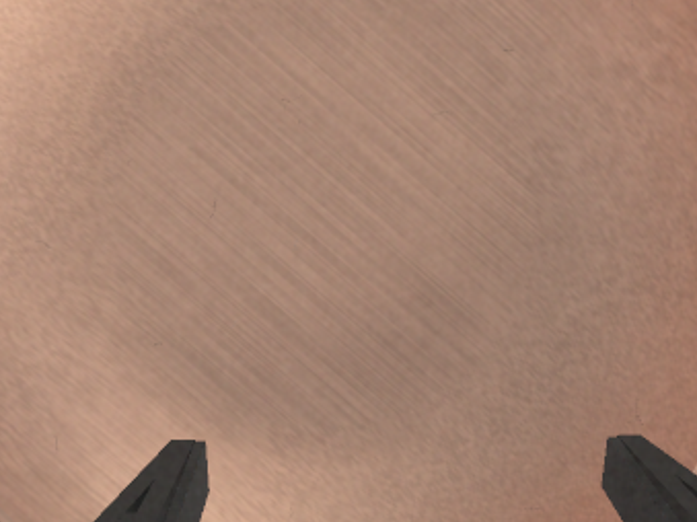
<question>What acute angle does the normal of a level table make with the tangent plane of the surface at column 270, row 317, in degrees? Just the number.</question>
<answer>90</answer>
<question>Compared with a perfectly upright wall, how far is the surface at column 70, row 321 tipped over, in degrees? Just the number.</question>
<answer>58</answer>
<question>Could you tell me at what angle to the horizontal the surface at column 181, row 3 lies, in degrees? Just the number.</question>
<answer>25</answer>
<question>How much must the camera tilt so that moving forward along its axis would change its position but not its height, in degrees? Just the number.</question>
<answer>77</answer>
